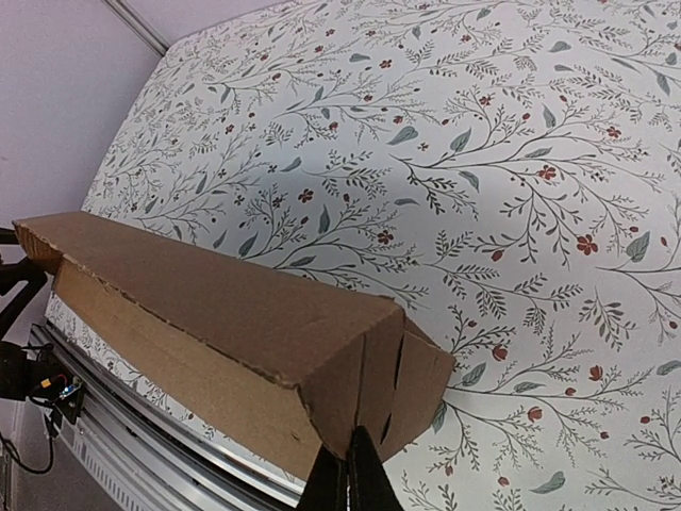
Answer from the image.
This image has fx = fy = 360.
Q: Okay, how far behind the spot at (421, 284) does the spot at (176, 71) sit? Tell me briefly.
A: 355 mm.
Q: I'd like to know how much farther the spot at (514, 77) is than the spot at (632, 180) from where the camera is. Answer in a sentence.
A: The gap is 83 mm.
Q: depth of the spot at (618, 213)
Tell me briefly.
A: Depth: 248 mm.
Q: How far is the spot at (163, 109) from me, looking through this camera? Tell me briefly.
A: Roughly 606 mm from the viewpoint.
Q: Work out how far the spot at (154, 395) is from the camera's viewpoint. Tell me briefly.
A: Around 373 mm.
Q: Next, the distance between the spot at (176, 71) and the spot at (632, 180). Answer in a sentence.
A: The distance is about 806 mm.
